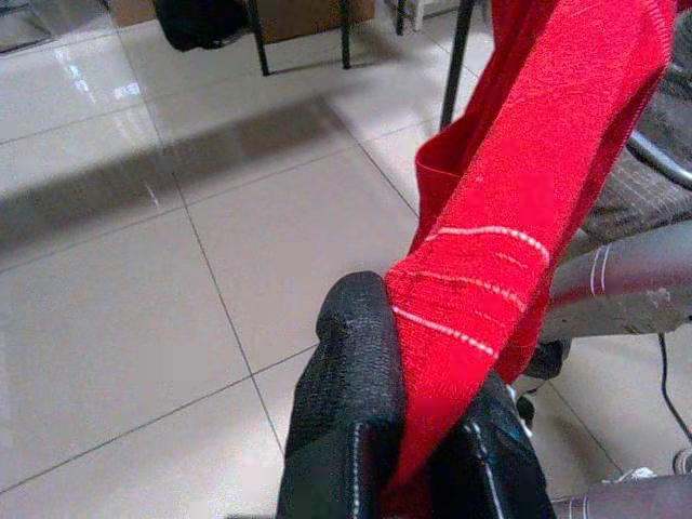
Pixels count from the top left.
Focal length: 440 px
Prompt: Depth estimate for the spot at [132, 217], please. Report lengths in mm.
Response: 1176 mm

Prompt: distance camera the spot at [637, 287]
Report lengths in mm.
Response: 425 mm

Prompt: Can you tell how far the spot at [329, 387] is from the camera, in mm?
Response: 61 mm

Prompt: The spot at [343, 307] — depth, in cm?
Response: 6.8 cm

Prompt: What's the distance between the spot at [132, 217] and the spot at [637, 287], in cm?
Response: 115.7 cm

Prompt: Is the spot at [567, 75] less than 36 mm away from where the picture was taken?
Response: no

